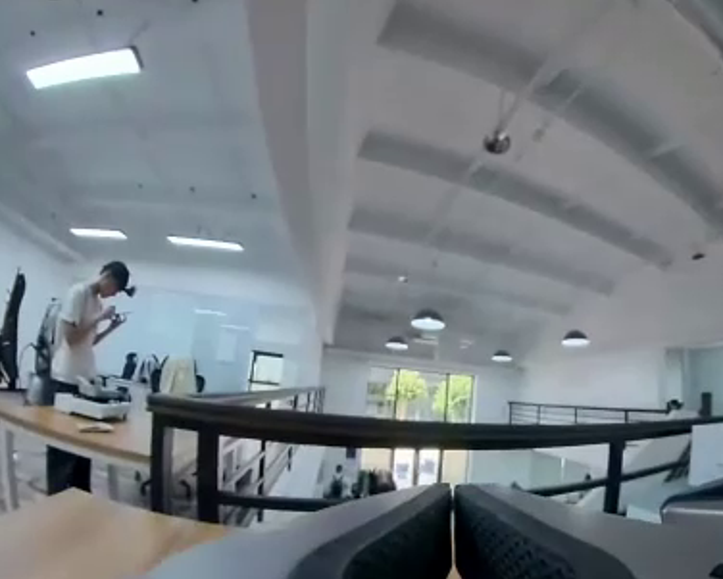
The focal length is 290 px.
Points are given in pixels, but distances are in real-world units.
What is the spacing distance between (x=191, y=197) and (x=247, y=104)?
242.0cm

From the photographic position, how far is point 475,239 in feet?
16.765

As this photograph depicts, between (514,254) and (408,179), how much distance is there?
265.2 centimetres

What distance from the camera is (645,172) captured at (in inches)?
89.50

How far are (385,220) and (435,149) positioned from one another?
173.7cm

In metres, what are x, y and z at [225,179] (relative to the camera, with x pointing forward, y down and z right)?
(4.540, -1.696, -2.120)

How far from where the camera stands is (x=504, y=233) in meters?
4.722

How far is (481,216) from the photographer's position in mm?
4446

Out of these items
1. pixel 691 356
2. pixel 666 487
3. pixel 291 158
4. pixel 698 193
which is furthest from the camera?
pixel 691 356

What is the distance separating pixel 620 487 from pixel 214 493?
145.3 centimetres

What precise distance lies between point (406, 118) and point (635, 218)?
12.611ft

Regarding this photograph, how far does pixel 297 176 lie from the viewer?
1.702 meters

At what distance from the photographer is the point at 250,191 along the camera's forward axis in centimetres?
477.4

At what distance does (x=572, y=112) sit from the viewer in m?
2.208

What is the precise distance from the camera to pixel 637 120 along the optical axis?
201.7cm

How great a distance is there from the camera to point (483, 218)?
14.632 ft

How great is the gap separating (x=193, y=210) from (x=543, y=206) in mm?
5917

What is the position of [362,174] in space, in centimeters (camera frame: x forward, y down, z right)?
(413.7, -161.8, -2.9)

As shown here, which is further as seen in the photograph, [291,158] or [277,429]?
[291,158]

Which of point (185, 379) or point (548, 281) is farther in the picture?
point (548, 281)

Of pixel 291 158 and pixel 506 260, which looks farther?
pixel 506 260

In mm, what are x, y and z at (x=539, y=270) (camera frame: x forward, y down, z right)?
(5123, -488, 3473)

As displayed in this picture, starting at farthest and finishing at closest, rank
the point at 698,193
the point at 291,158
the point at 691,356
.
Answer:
the point at 691,356
the point at 698,193
the point at 291,158
